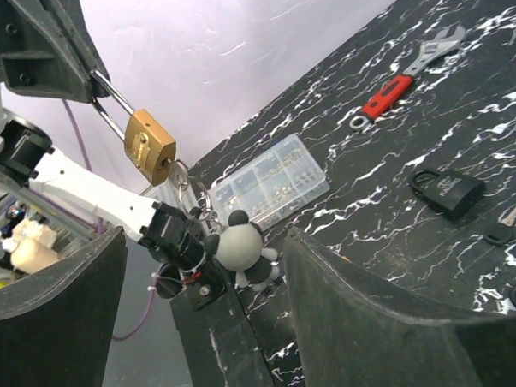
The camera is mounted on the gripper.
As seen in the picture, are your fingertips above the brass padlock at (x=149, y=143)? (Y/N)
N

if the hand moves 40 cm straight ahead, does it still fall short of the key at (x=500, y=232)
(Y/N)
N

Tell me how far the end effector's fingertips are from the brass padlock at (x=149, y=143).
Approximately 5.5 cm

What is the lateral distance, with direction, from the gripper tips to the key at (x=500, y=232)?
34.5 cm right

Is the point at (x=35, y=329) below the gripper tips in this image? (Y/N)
Y

